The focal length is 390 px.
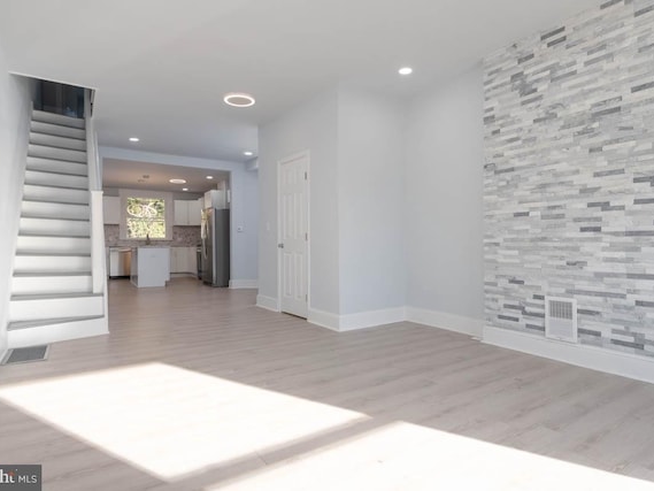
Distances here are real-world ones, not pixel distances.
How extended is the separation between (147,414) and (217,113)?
13.7 ft

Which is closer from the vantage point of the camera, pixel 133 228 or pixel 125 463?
pixel 125 463

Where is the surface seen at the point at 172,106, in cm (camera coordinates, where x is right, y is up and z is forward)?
(-196, 177, 503)

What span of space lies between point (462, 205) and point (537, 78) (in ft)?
4.41

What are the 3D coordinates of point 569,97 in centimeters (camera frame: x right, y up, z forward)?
(193, 118, 311)

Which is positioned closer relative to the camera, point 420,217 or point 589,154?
point 589,154

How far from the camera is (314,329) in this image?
4.34m

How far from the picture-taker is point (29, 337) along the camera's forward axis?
11.9 ft

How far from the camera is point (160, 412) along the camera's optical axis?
86.6 inches

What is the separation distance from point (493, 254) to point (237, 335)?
266 centimetres

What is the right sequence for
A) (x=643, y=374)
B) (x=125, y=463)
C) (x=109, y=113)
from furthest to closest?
(x=109, y=113) → (x=643, y=374) → (x=125, y=463)

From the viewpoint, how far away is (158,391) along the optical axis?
2.51 metres

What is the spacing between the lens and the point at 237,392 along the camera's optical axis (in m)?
2.49

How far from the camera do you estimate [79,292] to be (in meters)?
4.25

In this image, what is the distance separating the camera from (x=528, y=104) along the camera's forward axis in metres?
3.40

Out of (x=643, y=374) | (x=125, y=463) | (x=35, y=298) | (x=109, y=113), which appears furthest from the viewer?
(x=109, y=113)

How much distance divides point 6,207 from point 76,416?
2734mm

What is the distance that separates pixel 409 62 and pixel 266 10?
1.55 metres

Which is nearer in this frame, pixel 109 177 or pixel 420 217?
pixel 420 217

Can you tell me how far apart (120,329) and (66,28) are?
2.93 meters

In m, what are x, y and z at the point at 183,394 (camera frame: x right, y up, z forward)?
(-0.89, -0.93, 2.45)

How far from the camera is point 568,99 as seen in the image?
3.12m

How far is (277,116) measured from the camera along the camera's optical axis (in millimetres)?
5447
